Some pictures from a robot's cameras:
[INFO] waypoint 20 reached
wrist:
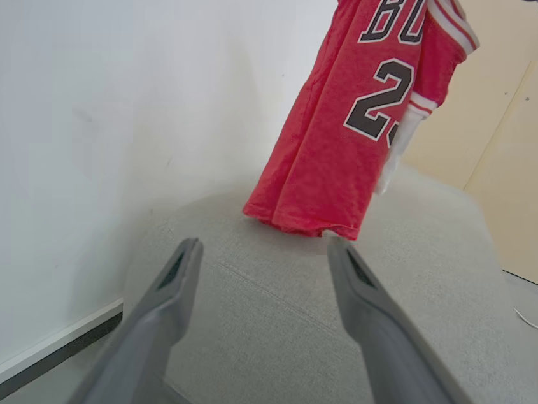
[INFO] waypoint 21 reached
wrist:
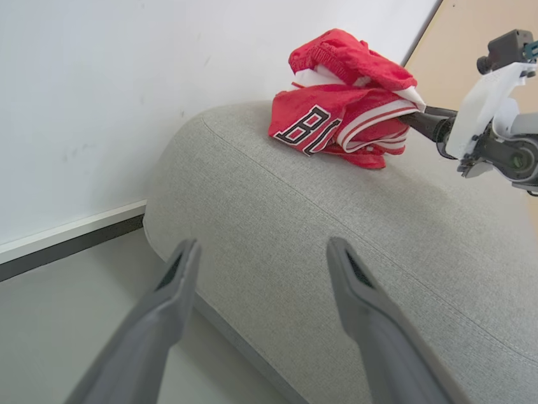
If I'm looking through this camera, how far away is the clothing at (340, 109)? About 35.5 cm from the camera.
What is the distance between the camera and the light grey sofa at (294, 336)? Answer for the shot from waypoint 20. Depth: 33.7 cm.
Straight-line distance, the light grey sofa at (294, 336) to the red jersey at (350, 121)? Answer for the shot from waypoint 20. It's about 25.7 cm.
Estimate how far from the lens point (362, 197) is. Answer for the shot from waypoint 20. It's about 37.9 cm away.
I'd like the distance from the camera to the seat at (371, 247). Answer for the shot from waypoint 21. It's 32.7 cm away.
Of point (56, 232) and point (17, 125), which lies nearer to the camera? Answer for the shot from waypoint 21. Point (17, 125), I think.
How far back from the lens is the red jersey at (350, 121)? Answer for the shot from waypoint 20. The red jersey at (350, 121) sits about 37.7 cm away.
